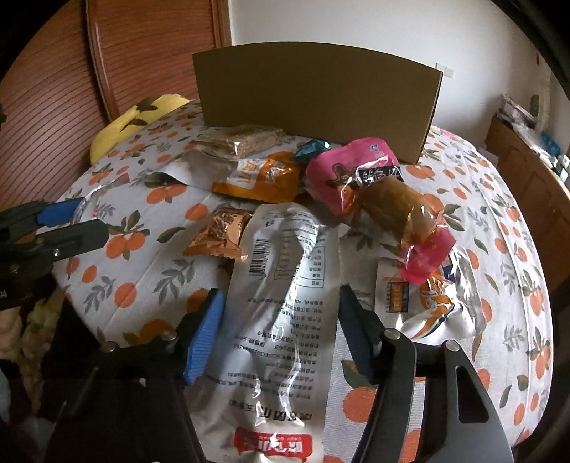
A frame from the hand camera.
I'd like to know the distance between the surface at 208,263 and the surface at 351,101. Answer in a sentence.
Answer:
They're about 0.212 m apart.
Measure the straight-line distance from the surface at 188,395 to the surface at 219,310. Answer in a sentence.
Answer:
I'd say 0.050 m.
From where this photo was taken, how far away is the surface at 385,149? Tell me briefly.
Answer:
Depth: 0.147 m.
